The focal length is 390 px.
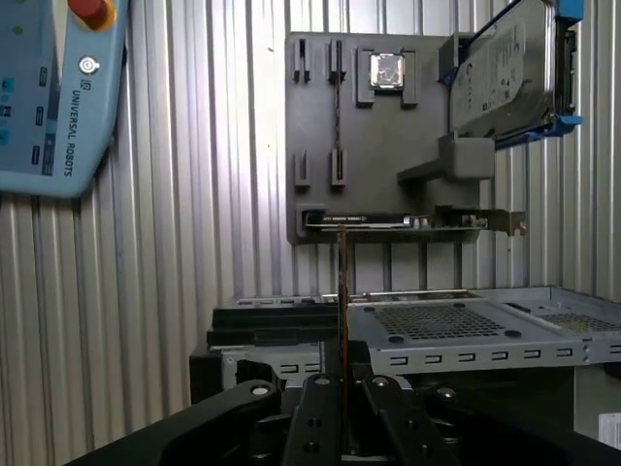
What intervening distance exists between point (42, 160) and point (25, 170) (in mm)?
17

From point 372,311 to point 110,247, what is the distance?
26.9 cm

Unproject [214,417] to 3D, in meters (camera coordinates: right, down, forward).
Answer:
(-0.023, 0.044, 0.092)

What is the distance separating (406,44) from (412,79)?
0.04 m

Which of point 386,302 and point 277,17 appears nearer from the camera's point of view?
point 386,302

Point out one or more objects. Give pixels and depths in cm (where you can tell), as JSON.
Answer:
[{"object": "small square chip", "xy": [388, 71], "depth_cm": 38.3}, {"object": "teach pendant", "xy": [49, 97], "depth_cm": 35.1}, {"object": "ram", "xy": [342, 292]}]

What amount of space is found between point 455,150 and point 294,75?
7.50 inches

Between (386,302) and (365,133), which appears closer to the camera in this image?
(386,302)

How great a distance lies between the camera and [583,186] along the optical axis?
42.5 centimetres

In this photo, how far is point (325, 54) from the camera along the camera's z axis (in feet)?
1.27

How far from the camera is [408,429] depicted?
0.09m

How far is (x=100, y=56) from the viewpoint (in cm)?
34.8

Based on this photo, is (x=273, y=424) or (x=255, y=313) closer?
(x=273, y=424)

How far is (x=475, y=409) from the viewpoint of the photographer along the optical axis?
9.6 cm

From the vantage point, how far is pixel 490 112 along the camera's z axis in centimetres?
32.4

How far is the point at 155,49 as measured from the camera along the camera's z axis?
0.38 meters

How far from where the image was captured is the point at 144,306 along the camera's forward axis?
395 millimetres

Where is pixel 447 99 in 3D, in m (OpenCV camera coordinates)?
(0.143, -0.144, 0.399)
